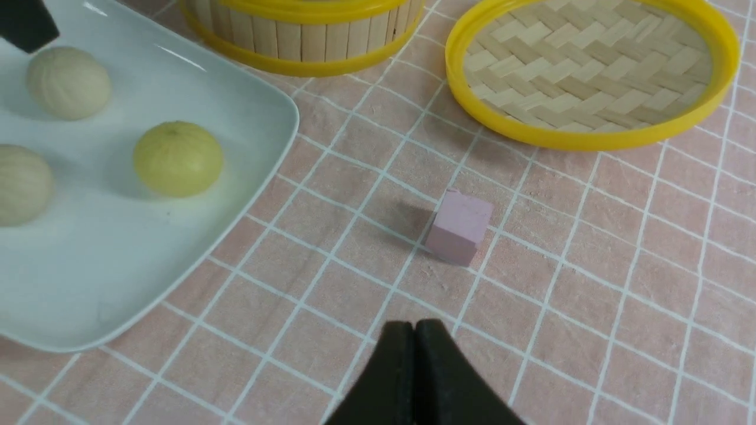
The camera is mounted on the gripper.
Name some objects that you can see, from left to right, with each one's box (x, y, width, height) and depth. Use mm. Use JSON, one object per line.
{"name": "white plastic tray", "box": [0, 0, 299, 352], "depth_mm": 353}
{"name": "beige ball", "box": [0, 145, 54, 82], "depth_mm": 342}
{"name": "beige ball", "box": [26, 47, 86, 73], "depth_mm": 377}
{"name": "yellow-green ball", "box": [133, 121, 91, 77], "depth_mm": 351}
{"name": "yellow woven basket", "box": [181, 0, 243, 77], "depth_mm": 422}
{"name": "pink cube", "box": [426, 188, 67, 79], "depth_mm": 356}
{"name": "woven basket lid", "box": [464, 0, 248, 133], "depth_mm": 468}

